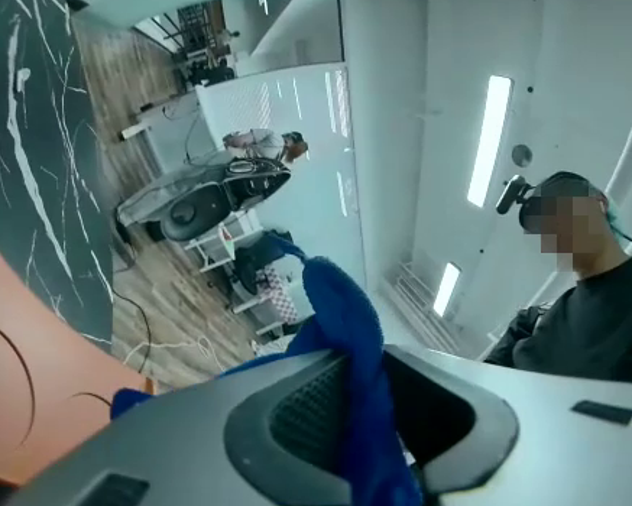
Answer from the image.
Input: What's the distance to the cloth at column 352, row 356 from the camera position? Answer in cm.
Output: 8.0 centimeters.
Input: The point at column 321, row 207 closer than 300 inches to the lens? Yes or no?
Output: Yes.
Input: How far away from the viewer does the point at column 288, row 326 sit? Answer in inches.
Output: 150.1 inches.
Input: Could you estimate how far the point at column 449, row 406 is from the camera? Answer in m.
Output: 0.046 meters.
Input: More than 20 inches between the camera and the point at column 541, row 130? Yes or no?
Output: Yes.
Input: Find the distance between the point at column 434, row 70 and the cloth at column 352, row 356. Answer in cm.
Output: 336.4 centimeters.
